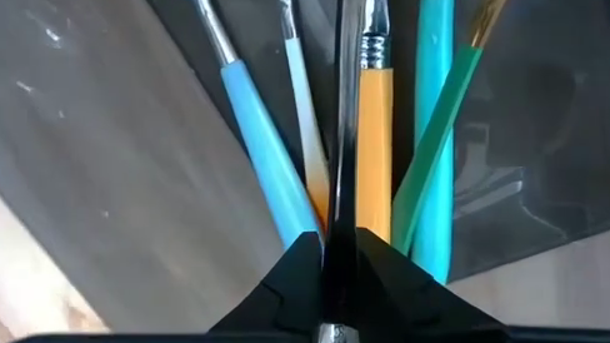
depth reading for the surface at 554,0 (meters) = 0.117
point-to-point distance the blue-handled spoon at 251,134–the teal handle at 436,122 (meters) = 0.059
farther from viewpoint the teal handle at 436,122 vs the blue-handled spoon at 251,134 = blue-handled spoon
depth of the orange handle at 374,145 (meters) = 0.118
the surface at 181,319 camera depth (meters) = 0.196
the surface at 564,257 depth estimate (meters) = 0.145
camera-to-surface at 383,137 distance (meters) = 0.118
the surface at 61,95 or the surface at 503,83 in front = surface at 503,83
